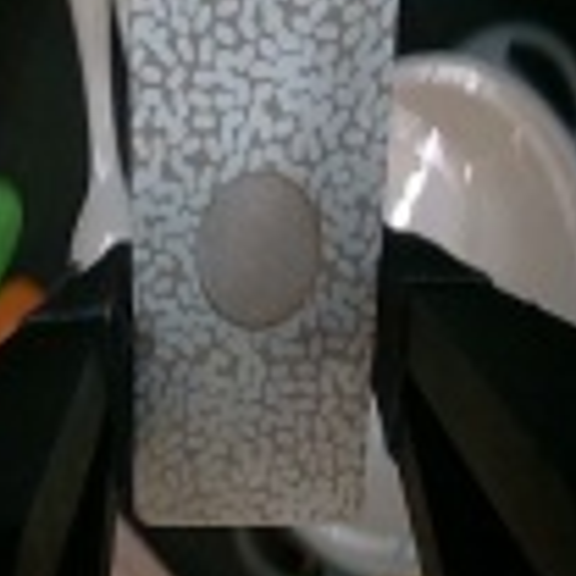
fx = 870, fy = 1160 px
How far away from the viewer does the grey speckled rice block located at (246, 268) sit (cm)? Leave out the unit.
12.5
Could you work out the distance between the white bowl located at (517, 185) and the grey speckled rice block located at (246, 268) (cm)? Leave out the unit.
19.0
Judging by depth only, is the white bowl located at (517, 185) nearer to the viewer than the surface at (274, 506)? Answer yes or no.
No
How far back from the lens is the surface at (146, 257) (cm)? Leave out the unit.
12.3
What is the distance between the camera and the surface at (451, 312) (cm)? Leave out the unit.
11.0
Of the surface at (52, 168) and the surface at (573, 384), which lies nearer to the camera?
surface at (573, 384)
